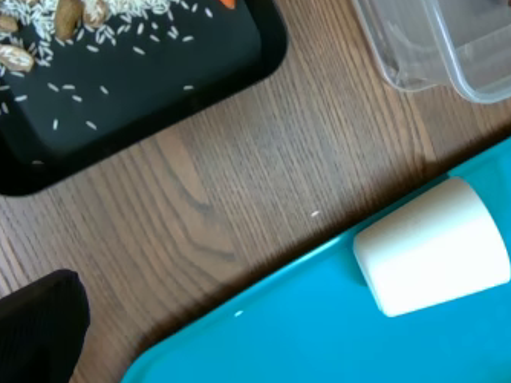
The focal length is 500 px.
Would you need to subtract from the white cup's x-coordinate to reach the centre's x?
Yes
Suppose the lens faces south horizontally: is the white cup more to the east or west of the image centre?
West
